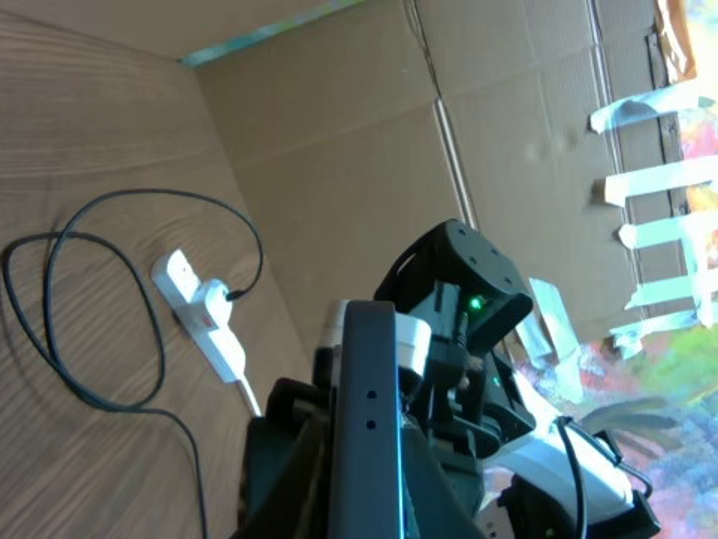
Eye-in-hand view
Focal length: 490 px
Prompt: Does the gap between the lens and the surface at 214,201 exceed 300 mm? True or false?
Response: true

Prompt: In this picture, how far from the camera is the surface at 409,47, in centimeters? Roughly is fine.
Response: about 91 cm

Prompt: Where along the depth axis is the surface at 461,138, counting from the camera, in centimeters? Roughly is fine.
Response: about 96 cm

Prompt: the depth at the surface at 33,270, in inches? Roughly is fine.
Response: about 16 in

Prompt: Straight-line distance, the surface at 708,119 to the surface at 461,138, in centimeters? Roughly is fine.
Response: about 46 cm

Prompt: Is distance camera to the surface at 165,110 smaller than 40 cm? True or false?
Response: false

